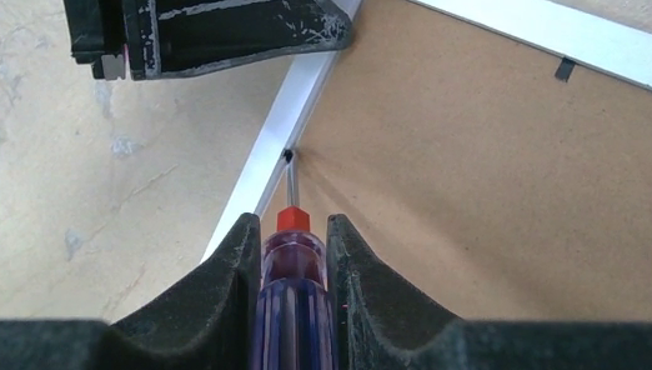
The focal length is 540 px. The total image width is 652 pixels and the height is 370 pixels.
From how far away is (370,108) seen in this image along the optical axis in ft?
0.731

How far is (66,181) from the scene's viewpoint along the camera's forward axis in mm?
323

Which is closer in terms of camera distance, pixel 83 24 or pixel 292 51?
pixel 83 24

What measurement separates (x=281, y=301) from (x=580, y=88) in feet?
0.427

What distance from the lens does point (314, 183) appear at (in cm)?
23.3

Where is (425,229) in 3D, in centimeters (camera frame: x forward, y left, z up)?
(20.9, -3.7, -1.7)

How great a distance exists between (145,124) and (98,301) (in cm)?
10.5

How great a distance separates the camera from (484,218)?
199 mm

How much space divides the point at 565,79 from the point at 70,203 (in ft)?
0.901

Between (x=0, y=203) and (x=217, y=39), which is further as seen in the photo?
(x=0, y=203)

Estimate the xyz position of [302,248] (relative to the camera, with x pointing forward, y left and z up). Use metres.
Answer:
(0.138, 0.006, -0.016)

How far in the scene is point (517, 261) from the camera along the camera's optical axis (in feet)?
0.631

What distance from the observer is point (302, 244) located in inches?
5.48

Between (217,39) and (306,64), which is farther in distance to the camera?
(306,64)

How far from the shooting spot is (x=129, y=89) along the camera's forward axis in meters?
0.300

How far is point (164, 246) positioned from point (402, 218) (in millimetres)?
136

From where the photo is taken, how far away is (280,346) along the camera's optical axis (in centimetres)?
11.1
